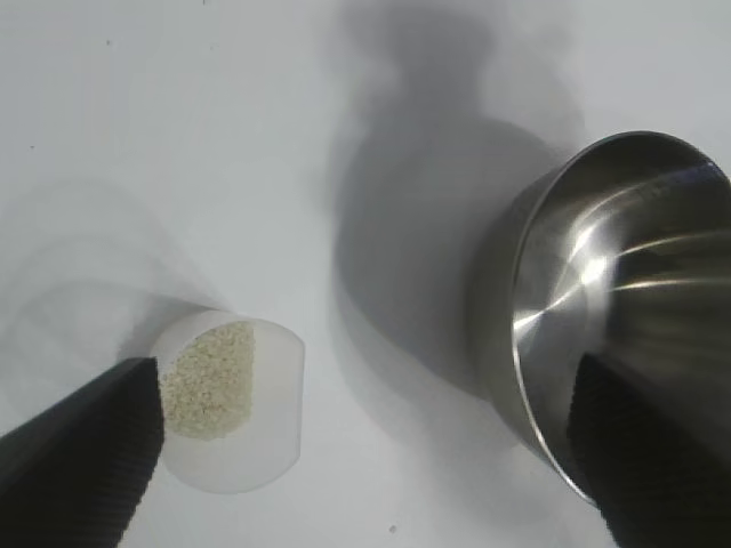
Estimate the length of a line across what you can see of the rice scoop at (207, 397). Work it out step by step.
Actual size ≈ 5.6 cm
Edge pixels: (207, 330), (207, 440)
Apparent size = 440 − 330 = 110 px
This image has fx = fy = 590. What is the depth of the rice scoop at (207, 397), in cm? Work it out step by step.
Distance from the camera = focal length × actual size ÷ apparent size = 590 × 5.6 ÷ 110 = 30.0 cm
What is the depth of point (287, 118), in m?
0.327
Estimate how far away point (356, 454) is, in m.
0.358
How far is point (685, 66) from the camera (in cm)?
45.8
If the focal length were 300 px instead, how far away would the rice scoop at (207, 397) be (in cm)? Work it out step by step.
Distance from the camera = focal length × actual size ÷ apparent size = 300 × 5.6 ÷ 110 = 15.3 cm
